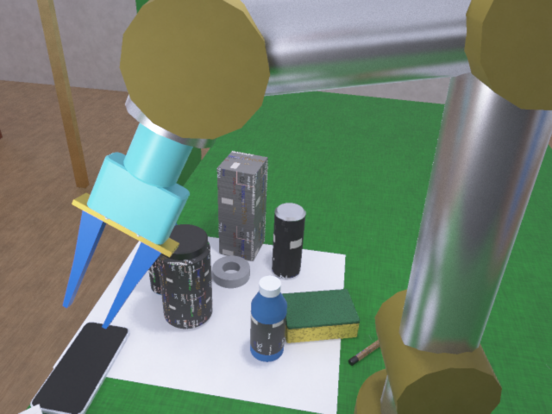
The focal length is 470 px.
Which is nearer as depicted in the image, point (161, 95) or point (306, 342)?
point (161, 95)

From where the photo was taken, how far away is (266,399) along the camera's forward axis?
0.64 m

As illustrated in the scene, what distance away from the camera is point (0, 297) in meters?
1.79

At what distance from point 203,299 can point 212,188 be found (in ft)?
1.43

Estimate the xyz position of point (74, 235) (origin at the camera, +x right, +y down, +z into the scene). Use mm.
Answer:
(-915, 127, 2138)

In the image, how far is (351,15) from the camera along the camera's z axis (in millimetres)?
326

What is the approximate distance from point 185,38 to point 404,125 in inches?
49.52

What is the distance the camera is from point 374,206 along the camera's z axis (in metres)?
1.07

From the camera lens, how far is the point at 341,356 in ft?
2.33

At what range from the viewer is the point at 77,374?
652mm

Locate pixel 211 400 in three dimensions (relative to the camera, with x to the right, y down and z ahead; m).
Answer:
(-0.087, 0.262, 0.637)

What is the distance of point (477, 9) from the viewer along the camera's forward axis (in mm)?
297

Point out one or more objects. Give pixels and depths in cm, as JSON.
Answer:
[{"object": "sponge", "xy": [320, 316], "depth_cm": 72.7}, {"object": "jar", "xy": [187, 279], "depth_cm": 68.0}, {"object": "can", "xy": [288, 240], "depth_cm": 79.9}]

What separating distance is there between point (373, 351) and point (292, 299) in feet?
0.48

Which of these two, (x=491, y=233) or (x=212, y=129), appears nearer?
(x=212, y=129)

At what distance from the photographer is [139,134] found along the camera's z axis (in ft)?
1.33

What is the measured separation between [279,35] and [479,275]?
0.27 meters

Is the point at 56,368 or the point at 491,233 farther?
the point at 56,368
